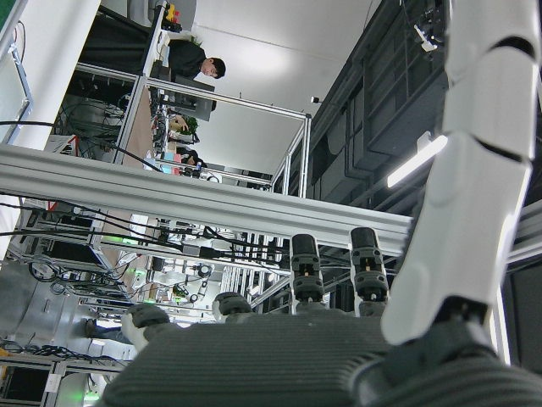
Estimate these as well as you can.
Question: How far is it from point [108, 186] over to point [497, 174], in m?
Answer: 0.544 m.

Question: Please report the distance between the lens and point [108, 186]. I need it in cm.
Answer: 56.6 cm.

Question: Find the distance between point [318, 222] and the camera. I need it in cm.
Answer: 58.1 cm.

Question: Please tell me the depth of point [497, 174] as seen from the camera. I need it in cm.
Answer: 11.4 cm.

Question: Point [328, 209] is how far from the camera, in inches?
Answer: 22.9 in.

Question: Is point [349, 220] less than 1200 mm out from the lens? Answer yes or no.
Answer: Yes.

